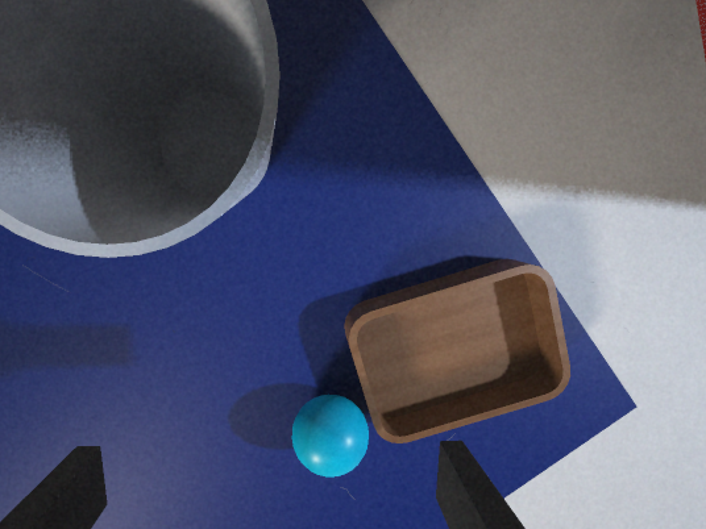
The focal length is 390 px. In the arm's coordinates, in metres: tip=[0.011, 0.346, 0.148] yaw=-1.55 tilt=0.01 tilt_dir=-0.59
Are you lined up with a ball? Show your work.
Ball: pixel (329, 436)
Going straight down, the gripper lands at: (288, 343)
Error right in the image ≈ 0.020 m
Error up in the image ≈ -0.032 m
Image right, in the arm's axes = (cos(yaw), sin(yaw)) = (cos(-1.55), sin(-1.55)) = (0.021, -1.000)
Image up, in the arm's axes = (-sin(yaw), cos(yaw)) = (1.000, 0.021)
Move = error right × image right + error up × image up = 0.020 × (0.021, -1.000) + (-0.032) × (1.000, 0.021) = (-0.032, -0.021) m
New position = tip + move = (0.011, 0.346) + (-0.032, -0.021) = (-0.021, 0.325) m
Distance to move = √((-0.032)² + (-0.021)²) = 0.038 m
Lined up (within 0.02 m)? 0.038 ≥ 0.02, so no
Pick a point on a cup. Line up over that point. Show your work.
Cup: pixel (92, 95)
Going straight down, the gripper lands at: (288, 343)
Error right in the image ≈ -0.064 m
Error up in the image ≈ 0.112 m
Image right, in the arm's axes = (cos(yaw), sin(yaw)) = (cos(-1.55), sin(-1.55)) = (0.021, -1.000)
Image up, in the arm's axes = (-sin(yaw), cos(yaw)) = (1.000, 0.021)
Move = error right × image right + error up × image up = -0.064 × (0.021, -1.000) + 0.112 × (1.000, 0.021) = (0.111, 0.066) m
New position = tip + move = (0.011, 0.346) + (0.111, 0.066) = (0.122, 0.412) m
Distance to move = √(0.111² + 0.066²) = 0.129 m
Lined up before the move (within 0.02 m)? 0.129 ≥ 0.02, so no
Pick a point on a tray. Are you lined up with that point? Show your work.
Tray: pixel (459, 349)
Going straight down, the gripper lands at: (288, 343)
Error right in the image ≈ 0.094 m
Error up in the image ≈ -0.003 m
Image right, in the arm's axes = (cos(yaw), sin(yaw)) = (cos(-1.55), sin(-1.55)) = (0.021, -1.000)
Image up, in the arm's axes = (-sin(yaw), cos(yaw)) = (1.000, 0.021)
Move = error right × image right + error up × image up = 0.094 × (0.021, -1.000) + (-0.003) × (1.000, 0.021) = (-0.001, -0.094) m
New position = tip + move = (0.011, 0.346) + (-0.001, -0.094) = (0.010, 0.252) m
Distance to move = √((-0.001)² + (-0.094)²) = 0.094 m
Lined up (within 0.02 m)? 0.094 ≥ 0.02, so no
